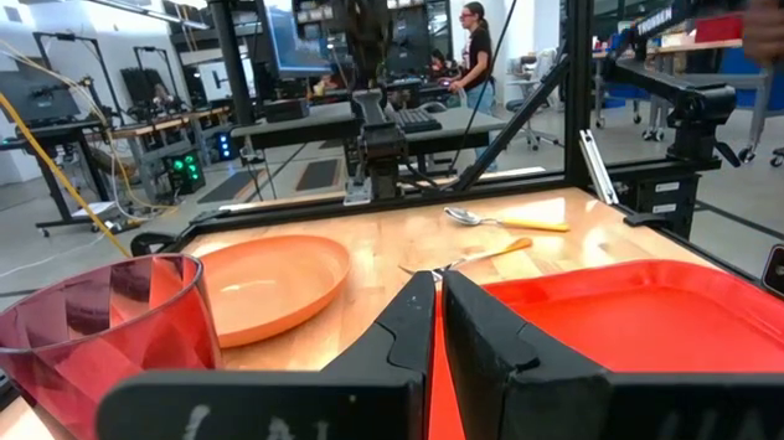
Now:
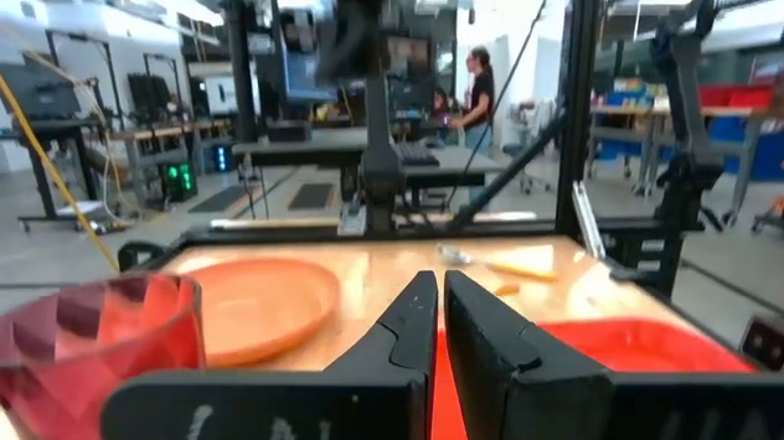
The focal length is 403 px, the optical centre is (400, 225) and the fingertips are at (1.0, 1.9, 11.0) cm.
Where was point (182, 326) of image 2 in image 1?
[189, 307]
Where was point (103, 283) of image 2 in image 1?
[107, 267]
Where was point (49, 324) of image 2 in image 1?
[58, 311]
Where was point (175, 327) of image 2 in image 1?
[182, 308]
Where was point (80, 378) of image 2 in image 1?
[94, 364]
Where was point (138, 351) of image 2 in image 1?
[150, 332]
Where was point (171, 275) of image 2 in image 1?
[172, 254]
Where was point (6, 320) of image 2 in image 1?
[14, 310]
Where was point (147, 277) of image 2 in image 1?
[149, 258]
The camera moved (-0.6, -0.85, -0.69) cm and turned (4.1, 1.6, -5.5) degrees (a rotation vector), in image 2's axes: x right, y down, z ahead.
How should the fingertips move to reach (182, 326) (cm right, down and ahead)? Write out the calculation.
Match in image 1: (189, 307)
Lens distortion: small
With the camera's turn undone = (189, 307) rotated by (-4.1, -1.6, 5.5) degrees = (162, 317)
Disparity in x = 162 - 182 = -20 px
Pixels from centre = 162 - 400 = -238 px
Depth = (focal length * move right - pixels from centre * move ahead) / disparity = (403 * (-0.6) - (-238) * (-0.69)) / (-20) = (-241.8 - 164.22) / (-20) = -406.02 / (-20) = 20.3 cm
Right of the camera = (x - centre x) * depth / focal length = (182 - 400) * 20.3 / 403 = -11.0 cm
Down from the camera = (y - centre y) * depth / focal length = (326 - 225) * 20.3 / 403 = 5.1 cm
From the fingertips = (right, down, depth) - fingertips = (-11.0, 5.1, 20.3) - (1.0, 1.9, 11.0) = (-12.0, 3.2, 9.3) cm
Between the fingers? no
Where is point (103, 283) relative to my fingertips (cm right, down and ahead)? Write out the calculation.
Match in image 1: (107, 267)
Lens distortion: small
With the camera's turn undone = (107, 267) rotated by (-4.1, -1.6, 5.5) degrees = (83, 268)
Disparity in x = 83 - 103 = -20 px
Pixels from centre = 83 - 400 = -317 px
Depth = (focal length * move right - pixels from centre * move ahead) / disparity = (403 * (-0.6) - (-317) * (-0.69)) / (-20) = (-241.8 - 218.73) / (-20) = -460.53 / (-20) = 23.0 cm
Right of the camera ~ -17.1 cm
Down from the camera ~ 3.3 cm
From the fingertips = (right, down, depth) - fingertips = (-17.1, 3.3, 23.0) - (1.0, 1.9, 11.0) = (-18.1, 1.4, 12.0) cm
Between the fingers? no
